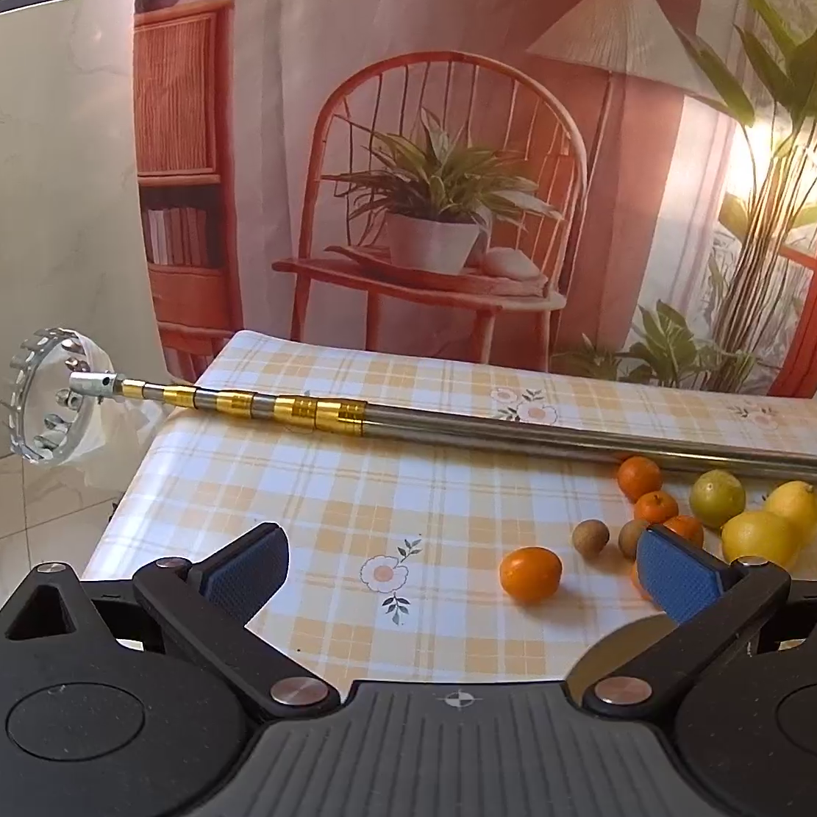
Would the lemon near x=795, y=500 be in the half of this photo touching the neighbouring image if the neighbour went on the right? Yes.
Split the photo with one vertical cut so the orange near x=529, y=573 and the lemon land in different parts: is the orange near x=529, y=573 in the left or right part? Left.
